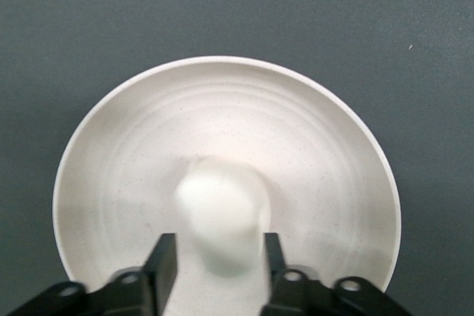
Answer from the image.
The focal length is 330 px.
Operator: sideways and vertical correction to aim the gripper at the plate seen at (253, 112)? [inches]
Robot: 0.7 right / 3.0 up
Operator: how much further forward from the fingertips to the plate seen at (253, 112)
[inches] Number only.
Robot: 1.2
